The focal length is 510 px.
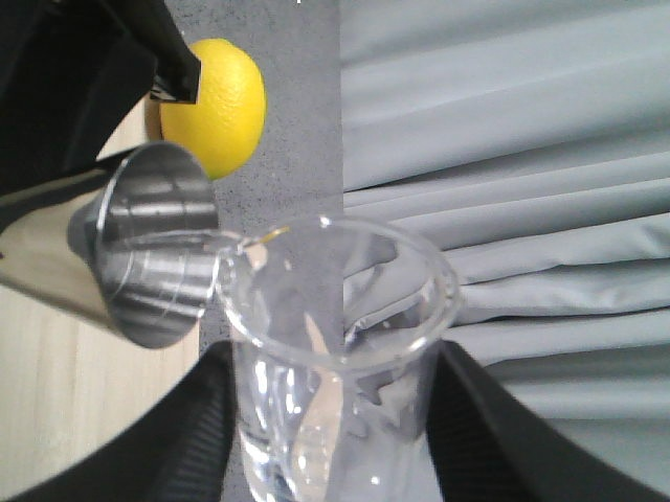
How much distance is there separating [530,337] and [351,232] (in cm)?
48.3

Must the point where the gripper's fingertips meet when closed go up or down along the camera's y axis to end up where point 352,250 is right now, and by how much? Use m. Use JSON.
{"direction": "up", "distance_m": 0.029}

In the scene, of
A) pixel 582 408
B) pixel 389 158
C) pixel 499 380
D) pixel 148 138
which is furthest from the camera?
pixel 389 158

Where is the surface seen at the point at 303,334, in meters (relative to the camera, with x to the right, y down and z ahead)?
(-0.009, 0.025, 0.136)

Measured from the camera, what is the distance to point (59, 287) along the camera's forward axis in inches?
4.05

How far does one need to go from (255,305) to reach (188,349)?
9.12 inches

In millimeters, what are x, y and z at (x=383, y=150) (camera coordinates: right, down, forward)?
(61, -121, 690)

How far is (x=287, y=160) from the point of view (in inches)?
21.36

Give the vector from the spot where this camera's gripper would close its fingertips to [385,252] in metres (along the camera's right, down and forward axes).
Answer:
(0.010, -0.029, 0.004)

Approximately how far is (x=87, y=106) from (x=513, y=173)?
576 mm

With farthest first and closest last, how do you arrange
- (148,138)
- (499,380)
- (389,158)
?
(389,158) → (499,380) → (148,138)

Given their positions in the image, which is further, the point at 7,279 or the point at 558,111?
the point at 558,111

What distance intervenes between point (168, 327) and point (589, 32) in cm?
71.2

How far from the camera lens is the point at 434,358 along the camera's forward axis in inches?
4.16

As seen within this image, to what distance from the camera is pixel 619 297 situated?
0.530 m

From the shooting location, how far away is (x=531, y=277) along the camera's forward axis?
1.847 ft

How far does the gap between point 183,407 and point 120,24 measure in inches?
4.53

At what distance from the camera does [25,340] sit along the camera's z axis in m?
0.225

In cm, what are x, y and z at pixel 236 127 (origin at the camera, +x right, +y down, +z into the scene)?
(-6.1, -6.7, 30.6)

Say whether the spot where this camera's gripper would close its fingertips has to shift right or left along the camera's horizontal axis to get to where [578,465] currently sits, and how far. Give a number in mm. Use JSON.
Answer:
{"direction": "right", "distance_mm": 31}

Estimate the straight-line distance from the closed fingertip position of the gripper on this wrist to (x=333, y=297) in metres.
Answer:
0.023

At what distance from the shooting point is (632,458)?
1.747ft

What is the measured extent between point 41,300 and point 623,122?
2.117 ft

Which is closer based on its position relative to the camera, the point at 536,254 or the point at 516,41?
the point at 536,254

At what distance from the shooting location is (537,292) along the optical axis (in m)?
0.553

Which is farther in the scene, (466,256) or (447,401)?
(466,256)

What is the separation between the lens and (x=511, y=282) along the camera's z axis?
0.567 meters
